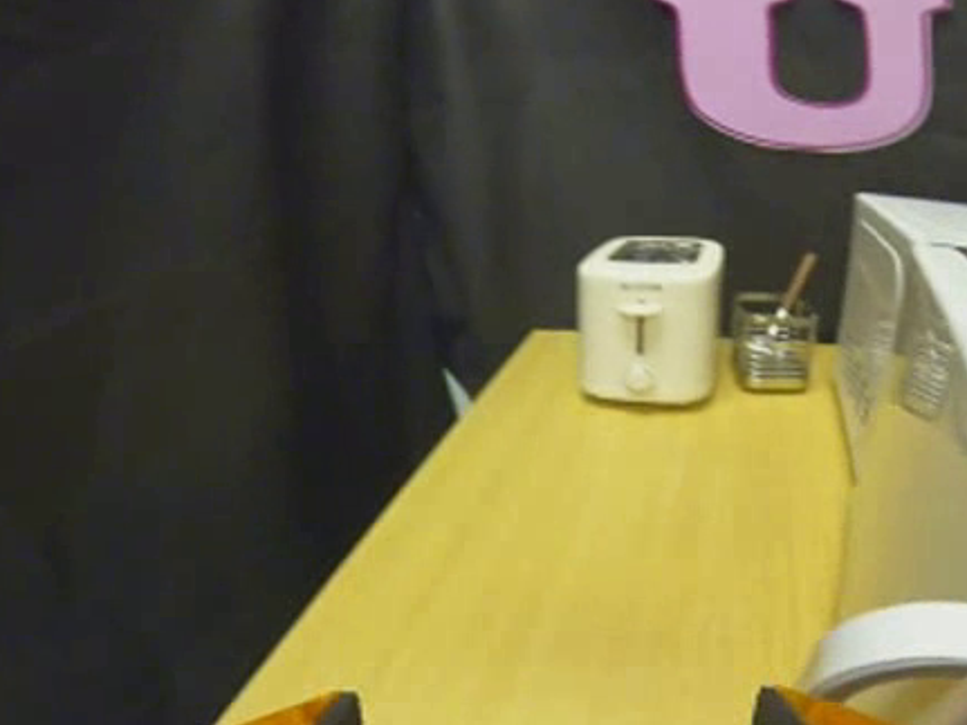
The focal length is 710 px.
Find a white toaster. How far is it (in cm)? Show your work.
Pixel: (649, 279)
Edges: (579, 320), (719, 320)
Span in pixels = 719 - 579 = 140 px
Actual span: about 12.3 cm
Depth = focal length * actual span / span in pixels = 710 * 12.3 / 140 = 62.4 cm
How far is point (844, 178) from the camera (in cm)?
69.6
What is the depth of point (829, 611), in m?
0.403
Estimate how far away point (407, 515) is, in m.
0.523
